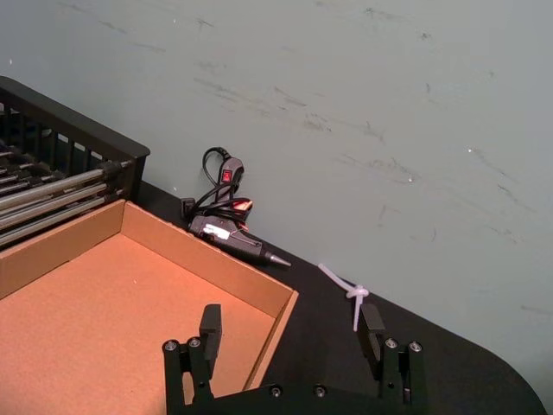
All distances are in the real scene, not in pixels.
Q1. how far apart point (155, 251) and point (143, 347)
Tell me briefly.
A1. Estimated: 0.117 m.

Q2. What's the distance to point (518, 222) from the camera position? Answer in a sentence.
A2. The camera is 0.348 m from point (518, 222).

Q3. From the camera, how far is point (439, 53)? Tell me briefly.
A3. About 0.315 m from the camera.

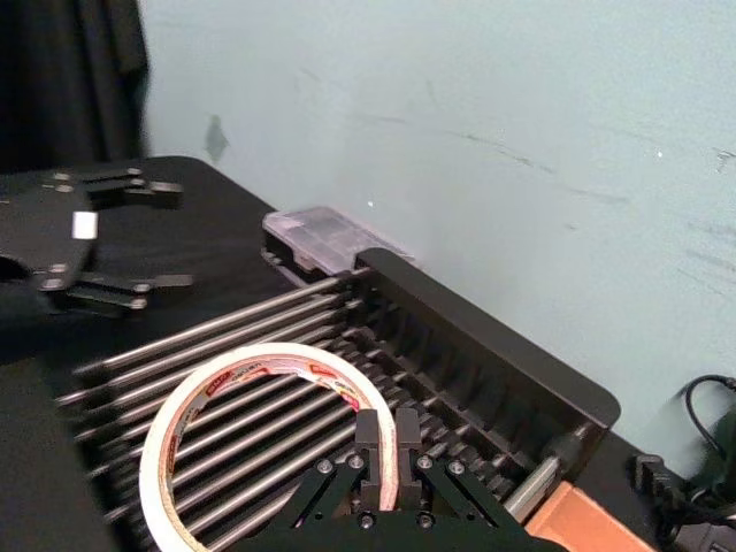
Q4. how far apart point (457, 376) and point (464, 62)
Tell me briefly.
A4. Estimated: 0.250 m.

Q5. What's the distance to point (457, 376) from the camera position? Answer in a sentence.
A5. The camera is 0.328 m from point (457, 376).

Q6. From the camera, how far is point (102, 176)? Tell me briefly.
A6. About 0.292 m from the camera.

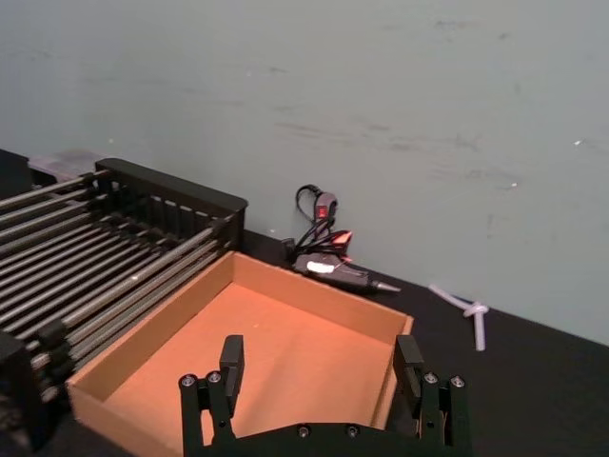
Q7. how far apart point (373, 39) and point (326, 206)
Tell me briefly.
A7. Estimated: 0.182 m.

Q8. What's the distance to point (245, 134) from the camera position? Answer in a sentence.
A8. The camera is 0.478 m from point (245, 134).

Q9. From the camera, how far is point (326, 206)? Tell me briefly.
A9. About 0.443 m from the camera.

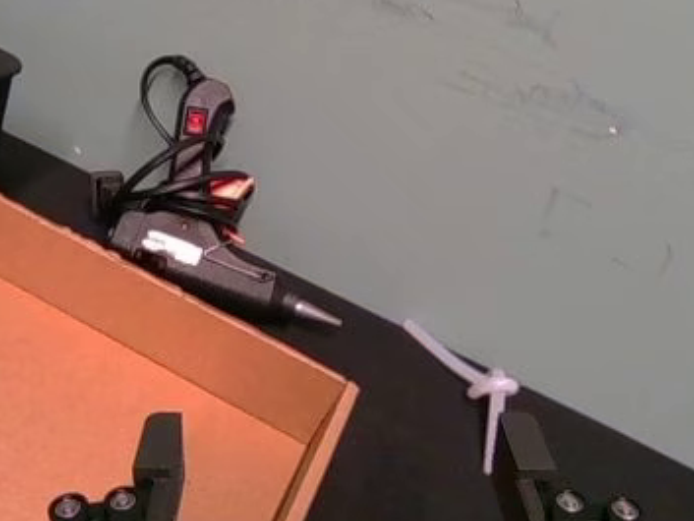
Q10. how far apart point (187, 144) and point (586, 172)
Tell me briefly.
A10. Estimated: 0.195 m.

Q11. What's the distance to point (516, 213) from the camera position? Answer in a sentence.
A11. The camera is 0.398 m from point (516, 213).

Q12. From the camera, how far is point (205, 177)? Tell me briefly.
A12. About 0.386 m from the camera.

